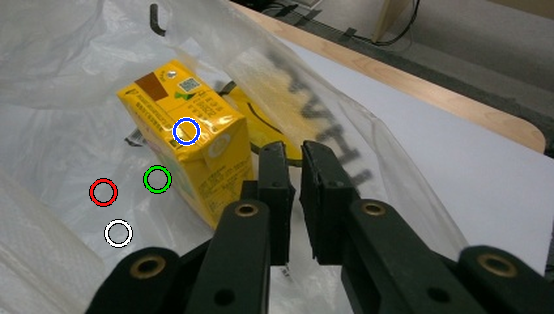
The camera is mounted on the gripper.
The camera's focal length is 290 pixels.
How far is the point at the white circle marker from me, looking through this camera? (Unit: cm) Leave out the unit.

21.9

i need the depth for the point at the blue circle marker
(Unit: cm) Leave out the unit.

13.7

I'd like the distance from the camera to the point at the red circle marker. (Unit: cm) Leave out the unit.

23.7

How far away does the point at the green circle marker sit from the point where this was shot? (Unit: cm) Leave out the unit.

24.4

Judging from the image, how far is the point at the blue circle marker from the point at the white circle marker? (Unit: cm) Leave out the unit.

13.5

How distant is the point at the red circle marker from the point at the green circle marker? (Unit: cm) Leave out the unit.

4.4

